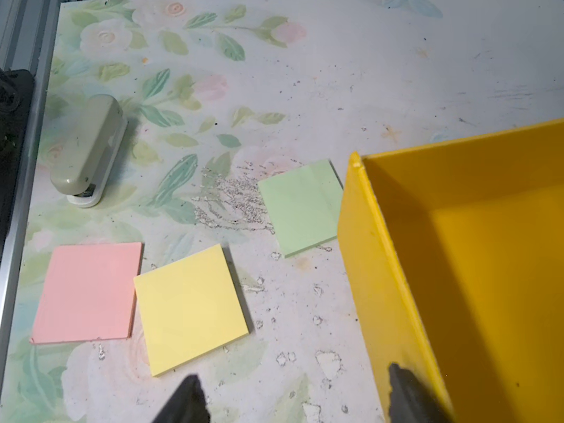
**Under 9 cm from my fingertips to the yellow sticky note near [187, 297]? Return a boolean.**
false

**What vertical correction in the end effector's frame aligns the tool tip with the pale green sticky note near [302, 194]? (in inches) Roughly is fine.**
down: 3 in

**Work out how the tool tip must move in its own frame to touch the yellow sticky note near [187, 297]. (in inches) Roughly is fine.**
left: 3 in / down: 5 in / forward: 6 in

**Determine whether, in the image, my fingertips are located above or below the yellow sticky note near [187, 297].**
below

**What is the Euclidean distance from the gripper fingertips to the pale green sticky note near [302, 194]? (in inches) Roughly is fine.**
10 in

